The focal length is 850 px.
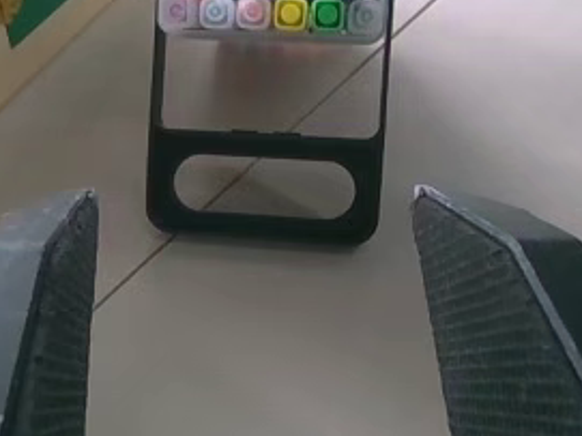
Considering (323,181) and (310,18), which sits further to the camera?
(323,181)

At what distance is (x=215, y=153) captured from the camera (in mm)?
286

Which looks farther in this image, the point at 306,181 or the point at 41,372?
the point at 306,181

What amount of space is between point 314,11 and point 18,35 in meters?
0.15

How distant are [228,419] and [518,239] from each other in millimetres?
168

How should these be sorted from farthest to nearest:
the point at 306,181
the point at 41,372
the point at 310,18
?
the point at 306,181
the point at 310,18
the point at 41,372

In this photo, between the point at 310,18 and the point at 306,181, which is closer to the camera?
the point at 310,18

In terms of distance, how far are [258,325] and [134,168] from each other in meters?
0.09

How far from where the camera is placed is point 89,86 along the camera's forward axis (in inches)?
13.95

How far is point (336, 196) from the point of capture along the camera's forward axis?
0.993ft

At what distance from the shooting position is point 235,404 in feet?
0.79

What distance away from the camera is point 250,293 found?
0.27 metres

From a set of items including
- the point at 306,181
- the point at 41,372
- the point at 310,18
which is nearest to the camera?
the point at 41,372

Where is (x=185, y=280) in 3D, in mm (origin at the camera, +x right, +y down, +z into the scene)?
(-34, 20, 275)

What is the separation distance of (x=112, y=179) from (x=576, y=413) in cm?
26.0

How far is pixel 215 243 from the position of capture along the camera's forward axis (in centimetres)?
28.8

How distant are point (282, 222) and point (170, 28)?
7.5 centimetres

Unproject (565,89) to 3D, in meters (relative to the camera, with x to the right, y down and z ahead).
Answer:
(0.110, -0.053, 0.355)

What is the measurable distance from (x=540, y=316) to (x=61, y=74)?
0.32 meters

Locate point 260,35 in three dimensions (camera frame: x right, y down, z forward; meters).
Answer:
(-0.009, -0.054, 0.250)

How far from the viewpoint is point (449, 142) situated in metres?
0.33

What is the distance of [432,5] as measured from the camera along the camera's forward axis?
0.40m

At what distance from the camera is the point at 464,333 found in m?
0.09
